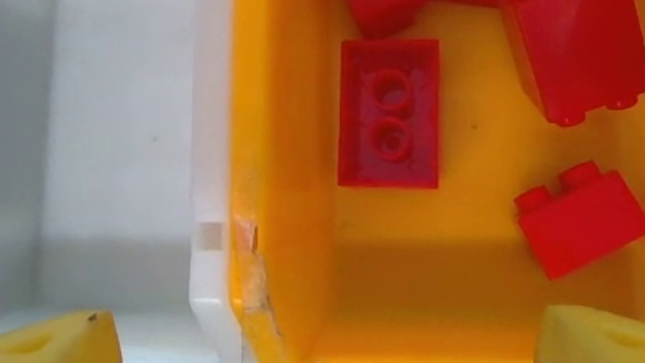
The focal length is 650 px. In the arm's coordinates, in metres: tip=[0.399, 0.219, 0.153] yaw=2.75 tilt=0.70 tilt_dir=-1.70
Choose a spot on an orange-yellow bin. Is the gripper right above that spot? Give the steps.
Orange-yellow bin: at (386, 303)
Going straight down, the gripper lands at: (409, 282)
Error right in the picture ≈ -0.008 m
Error up in the picture ≈ -0.008 m
Picture right, in the arm's axes = (cos(yaw), sin(yaw)) = (cos(2.75), sin(2.75)) = (-0.924, 0.382)
Picture up, in the arm's axes = (-sin(yaw), cos(yaw)) = (-0.382, -0.924)
Move = error right × picture right + error up × picture up = -0.008 × (-0.924, 0.382) + (-0.008) × (-0.382, -0.924) = (0.010, 0.004) m
Goal = tip + move = (0.399, 0.219) + (0.010, 0.004) = (0.409, 0.223) m
Length of the move = √(0.010² + 0.004²) = 0.011 m
Lined up (within 0.02 m)? 0.011 < 0.02, so yes
